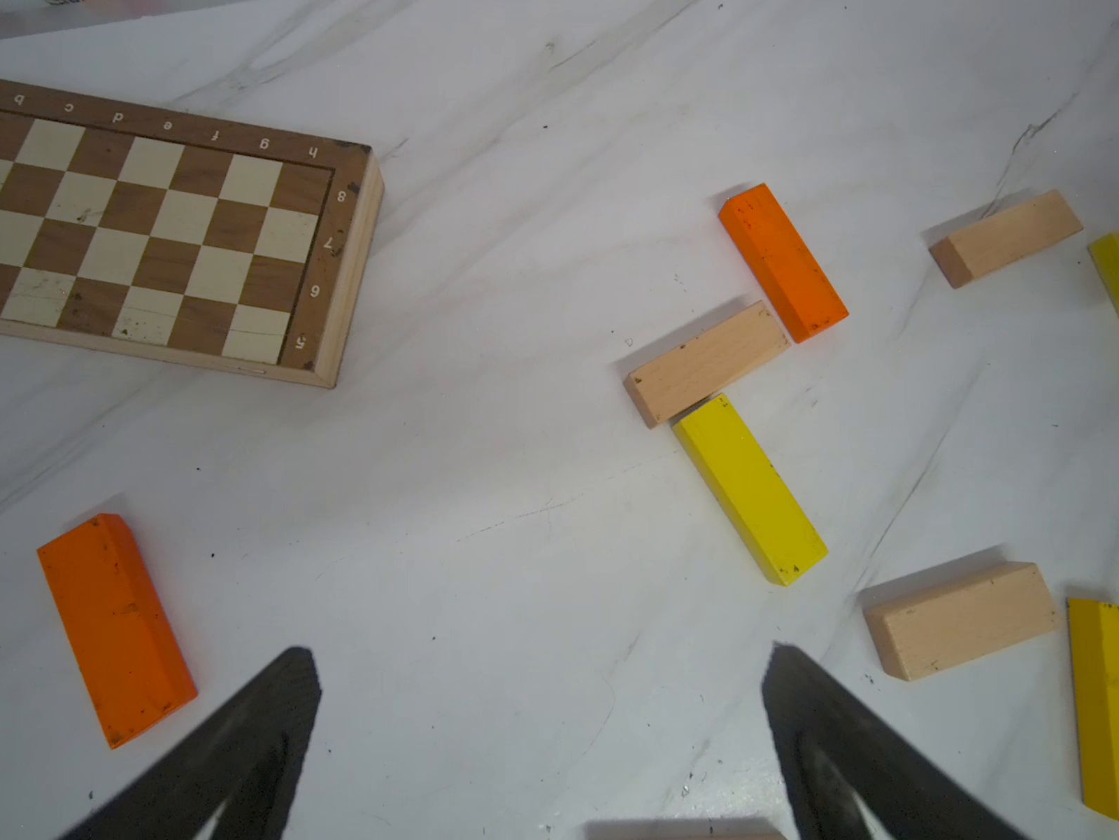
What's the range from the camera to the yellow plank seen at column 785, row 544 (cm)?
Roughly 23.0 cm.

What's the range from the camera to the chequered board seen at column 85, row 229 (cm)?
Roughly 22.9 cm.

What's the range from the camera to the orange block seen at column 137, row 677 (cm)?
Roughly 19.9 cm.

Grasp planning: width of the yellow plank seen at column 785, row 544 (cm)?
About 3.2 cm, judging by the image.

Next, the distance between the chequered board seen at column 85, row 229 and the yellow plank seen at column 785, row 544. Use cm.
I'd say 36.9 cm.

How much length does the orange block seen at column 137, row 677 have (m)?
Around 0.087 m, longest side.

